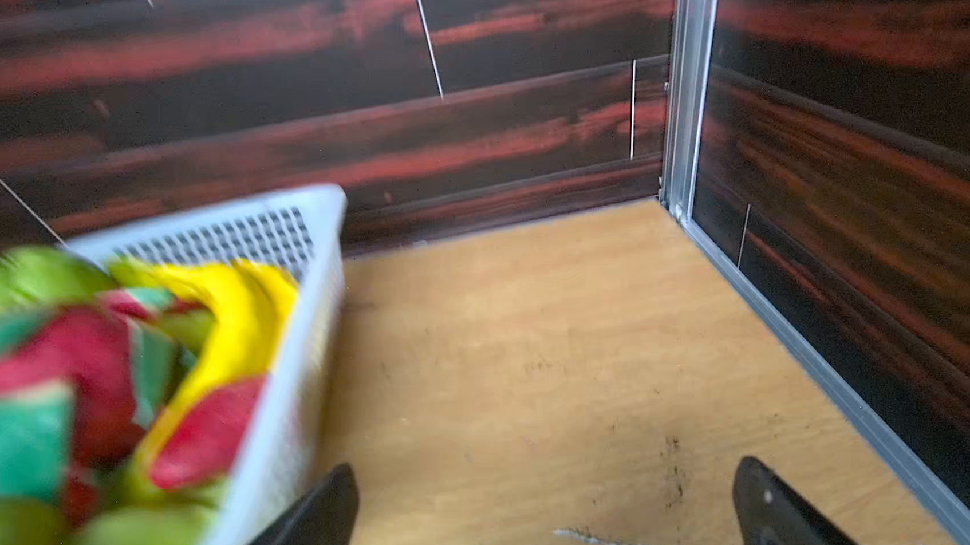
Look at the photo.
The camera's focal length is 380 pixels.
How far should I advance the hand so its fingertips are level with the fake fruits at (x=99, y=361)?
Answer: about 11.0 cm
Would a 20 cm advance of the TCP along its approach vector fall short of the white perforated basket at (x=313, y=289)? Reply YES or NO.
Answer: NO
Is the white perforated basket at (x=313, y=289) positioned to the left or right of the gripper in this frame?
Answer: left
left or right for the fake fruits at (x=99, y=361)
Answer: left
